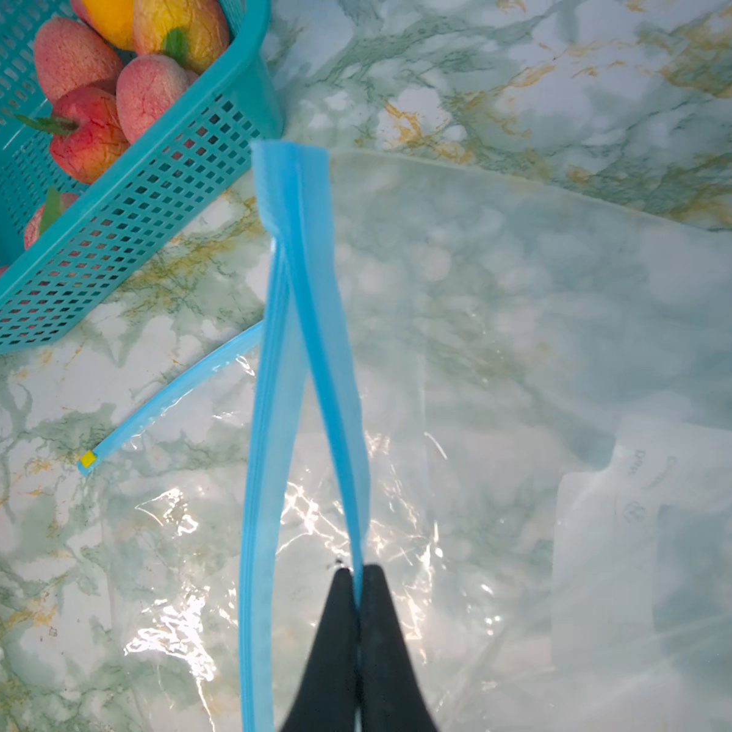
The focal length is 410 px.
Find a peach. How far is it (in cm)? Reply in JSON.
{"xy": [77, 62], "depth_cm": 31.0}
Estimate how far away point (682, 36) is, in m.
0.244
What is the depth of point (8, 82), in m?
0.375
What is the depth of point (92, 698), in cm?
32.9
